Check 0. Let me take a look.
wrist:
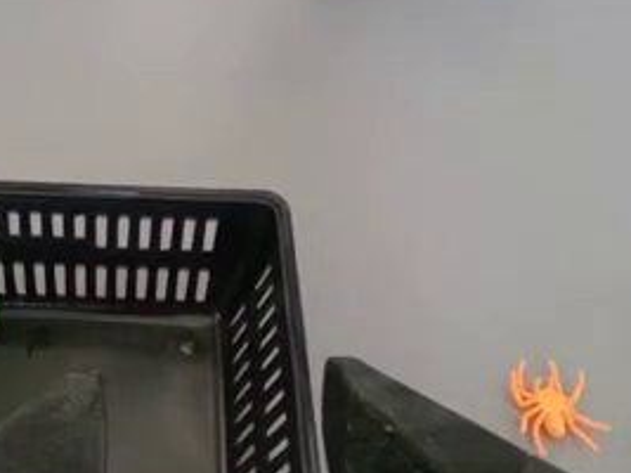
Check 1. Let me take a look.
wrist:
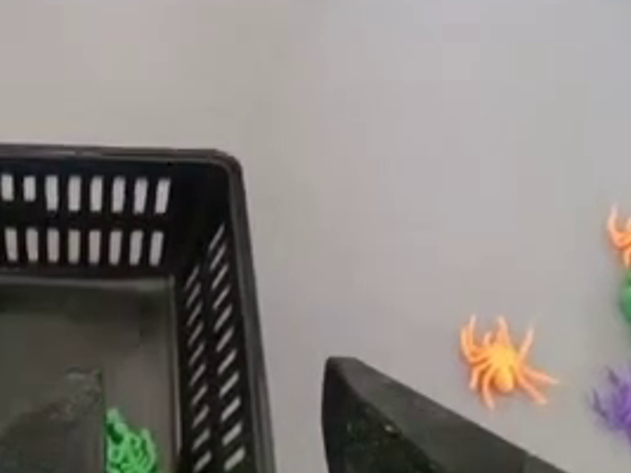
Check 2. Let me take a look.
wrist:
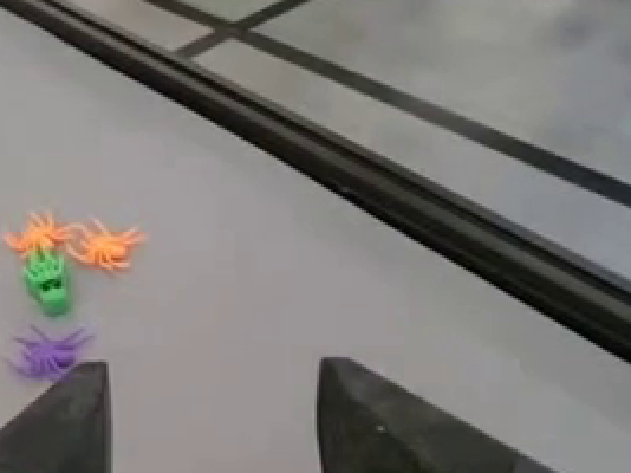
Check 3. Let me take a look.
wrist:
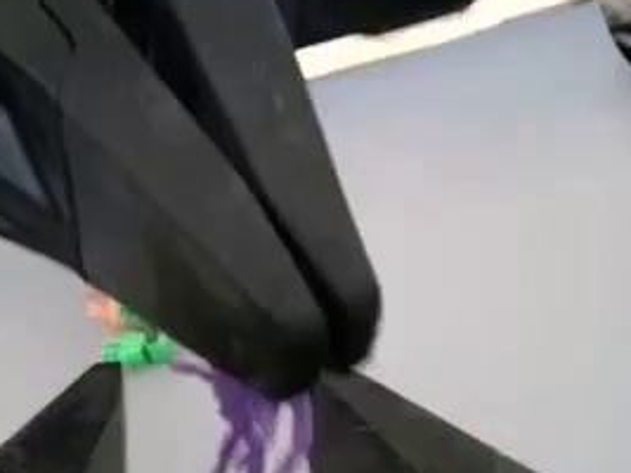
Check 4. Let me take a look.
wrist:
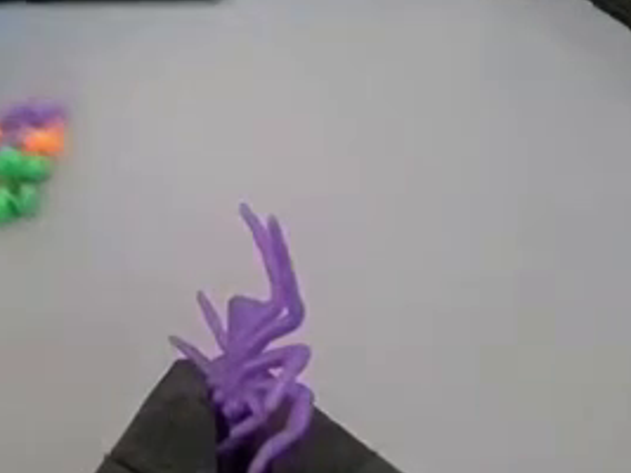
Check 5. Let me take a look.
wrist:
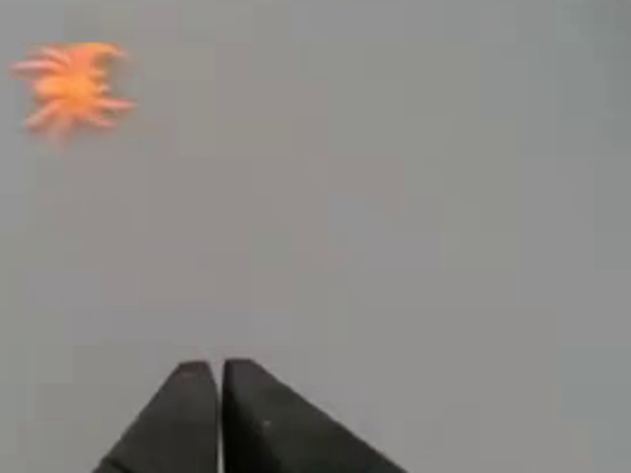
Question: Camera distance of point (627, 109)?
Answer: ~246 millimeters

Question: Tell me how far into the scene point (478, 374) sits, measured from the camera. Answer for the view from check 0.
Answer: ~280 millimeters

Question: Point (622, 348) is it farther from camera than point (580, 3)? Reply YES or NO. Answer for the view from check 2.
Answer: NO

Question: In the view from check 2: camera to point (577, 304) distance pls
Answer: ~303 millimeters

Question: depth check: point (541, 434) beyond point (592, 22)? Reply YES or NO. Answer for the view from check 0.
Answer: NO

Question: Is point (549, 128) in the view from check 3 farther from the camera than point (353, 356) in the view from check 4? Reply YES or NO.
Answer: YES

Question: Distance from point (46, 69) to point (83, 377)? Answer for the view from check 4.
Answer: ~253 millimeters

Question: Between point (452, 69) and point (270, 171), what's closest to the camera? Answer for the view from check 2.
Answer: point (270, 171)

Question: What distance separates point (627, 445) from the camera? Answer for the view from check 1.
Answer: ~274 millimeters

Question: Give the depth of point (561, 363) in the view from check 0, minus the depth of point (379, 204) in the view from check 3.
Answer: -155 millimeters

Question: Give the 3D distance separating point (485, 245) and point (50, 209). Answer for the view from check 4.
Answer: ~202 millimeters

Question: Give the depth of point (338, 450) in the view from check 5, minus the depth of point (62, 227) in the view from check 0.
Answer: -151 millimeters

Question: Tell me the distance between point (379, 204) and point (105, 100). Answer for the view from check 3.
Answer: ~367 millimeters

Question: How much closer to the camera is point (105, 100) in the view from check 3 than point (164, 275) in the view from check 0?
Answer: 177 millimeters

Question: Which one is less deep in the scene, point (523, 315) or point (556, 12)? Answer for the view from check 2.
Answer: point (523, 315)

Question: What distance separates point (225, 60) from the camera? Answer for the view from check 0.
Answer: ~348 millimeters

